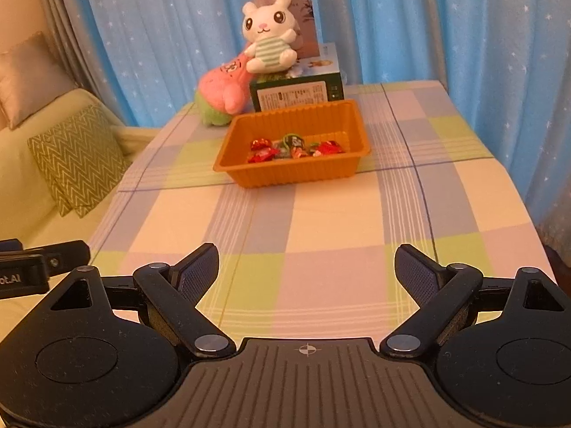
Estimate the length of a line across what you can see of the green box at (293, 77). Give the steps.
Physical size: about 19.9 cm
Endpoints: (250, 84), (339, 70)
Apparent size = sqrt((339 - 250)^2 + (84 - 70)^2) = 90 px
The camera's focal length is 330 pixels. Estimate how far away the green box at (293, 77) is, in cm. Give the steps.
Depth = focal length * physical size / apparent size = 330 * 19.9 / 90 = 73.0 cm
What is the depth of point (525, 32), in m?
0.701
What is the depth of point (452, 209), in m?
0.489
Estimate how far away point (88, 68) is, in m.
1.350
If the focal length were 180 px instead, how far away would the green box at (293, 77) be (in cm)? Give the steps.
Depth = focal length * physical size / apparent size = 180 * 19.9 / 90 = 39.8 cm
